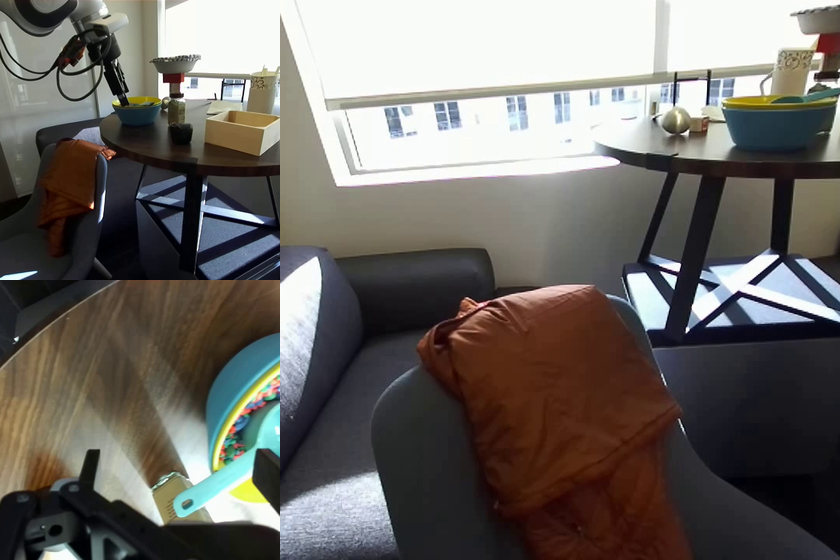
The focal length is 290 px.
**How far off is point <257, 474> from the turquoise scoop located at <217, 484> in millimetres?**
72 mm.

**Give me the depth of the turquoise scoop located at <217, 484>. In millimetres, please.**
228 mm.

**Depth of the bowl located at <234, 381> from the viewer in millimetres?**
218 mm.

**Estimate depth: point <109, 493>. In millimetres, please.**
336 mm.

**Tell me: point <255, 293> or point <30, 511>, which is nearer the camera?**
Point <30, 511>.

